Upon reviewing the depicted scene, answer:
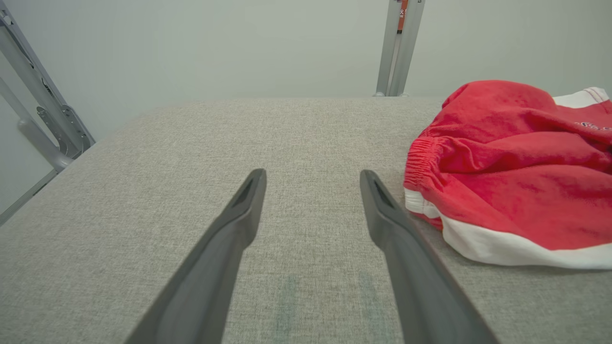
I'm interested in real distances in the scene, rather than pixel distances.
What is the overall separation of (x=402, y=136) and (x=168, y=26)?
0.65m

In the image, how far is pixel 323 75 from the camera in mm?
659

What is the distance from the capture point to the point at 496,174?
167mm

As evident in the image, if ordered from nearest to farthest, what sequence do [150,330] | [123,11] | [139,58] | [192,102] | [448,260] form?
[150,330], [448,260], [192,102], [123,11], [139,58]

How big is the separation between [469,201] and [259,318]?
0.490 ft

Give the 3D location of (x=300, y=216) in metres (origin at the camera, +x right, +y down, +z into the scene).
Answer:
(-0.004, 0.042, 0.187)

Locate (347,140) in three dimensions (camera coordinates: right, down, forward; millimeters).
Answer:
(47, -26, 262)

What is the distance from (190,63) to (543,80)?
3.284 ft

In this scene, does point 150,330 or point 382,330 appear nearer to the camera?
point 150,330

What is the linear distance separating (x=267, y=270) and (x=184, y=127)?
23.8 cm

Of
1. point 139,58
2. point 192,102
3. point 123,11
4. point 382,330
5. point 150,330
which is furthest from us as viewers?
point 139,58

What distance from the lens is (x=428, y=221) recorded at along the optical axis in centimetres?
17.5

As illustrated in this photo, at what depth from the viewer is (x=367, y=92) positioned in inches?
26.84

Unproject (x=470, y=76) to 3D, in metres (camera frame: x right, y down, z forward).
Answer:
(0.456, -0.243, 0.632)

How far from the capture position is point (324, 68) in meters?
0.65

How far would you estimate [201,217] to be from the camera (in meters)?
0.19

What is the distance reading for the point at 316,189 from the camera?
0.681 feet

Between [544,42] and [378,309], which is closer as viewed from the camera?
[378,309]

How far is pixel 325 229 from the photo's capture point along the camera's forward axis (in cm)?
17.8

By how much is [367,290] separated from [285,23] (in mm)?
618

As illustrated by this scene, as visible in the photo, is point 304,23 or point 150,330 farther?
point 304,23

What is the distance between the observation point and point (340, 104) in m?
0.35

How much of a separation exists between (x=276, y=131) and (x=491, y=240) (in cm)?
22.8
